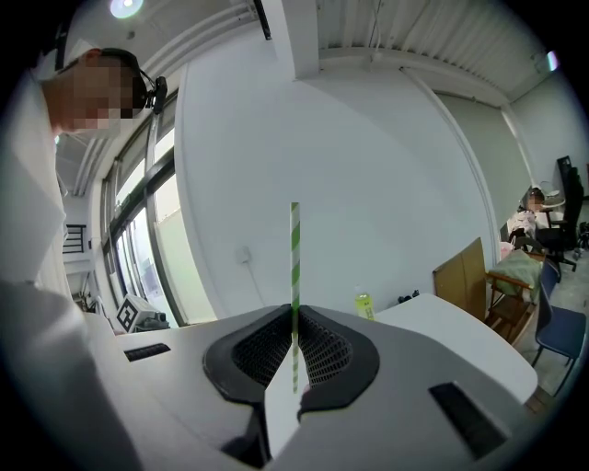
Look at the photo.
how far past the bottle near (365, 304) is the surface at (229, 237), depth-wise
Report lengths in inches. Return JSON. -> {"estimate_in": 13.9}
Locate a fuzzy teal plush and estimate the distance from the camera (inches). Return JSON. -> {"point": null, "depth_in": null}
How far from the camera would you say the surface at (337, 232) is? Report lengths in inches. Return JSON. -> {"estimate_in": 28.1}
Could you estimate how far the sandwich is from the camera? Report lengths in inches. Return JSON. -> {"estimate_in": null}
